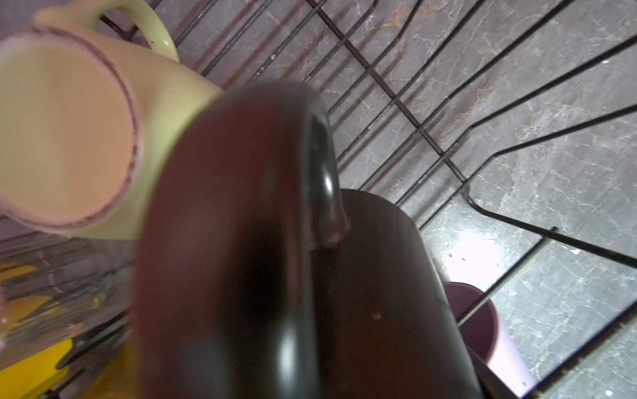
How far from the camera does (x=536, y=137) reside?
0.655 ft

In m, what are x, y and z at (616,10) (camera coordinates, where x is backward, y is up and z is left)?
(-0.189, 0.132, -0.224)

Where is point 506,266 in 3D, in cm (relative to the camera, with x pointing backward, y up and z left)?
(-20.9, -5.2, -15.6)

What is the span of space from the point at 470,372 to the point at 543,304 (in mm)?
219

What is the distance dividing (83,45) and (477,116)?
0.742 feet

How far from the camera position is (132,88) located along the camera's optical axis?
0.085 metres

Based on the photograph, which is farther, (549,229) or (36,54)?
(549,229)

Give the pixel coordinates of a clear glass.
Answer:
[41,287]

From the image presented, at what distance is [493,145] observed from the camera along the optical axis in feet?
0.663

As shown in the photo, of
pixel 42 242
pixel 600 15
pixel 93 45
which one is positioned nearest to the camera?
pixel 93 45

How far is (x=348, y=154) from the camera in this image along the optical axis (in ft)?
0.688

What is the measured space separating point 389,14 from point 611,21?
167mm

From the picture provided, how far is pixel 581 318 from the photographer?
0.207 m

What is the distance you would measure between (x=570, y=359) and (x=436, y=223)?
4.67 inches

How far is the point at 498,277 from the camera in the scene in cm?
20.9

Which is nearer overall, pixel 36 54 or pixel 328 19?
pixel 36 54

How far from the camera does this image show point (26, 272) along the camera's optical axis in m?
0.129

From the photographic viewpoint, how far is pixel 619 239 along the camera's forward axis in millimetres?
201
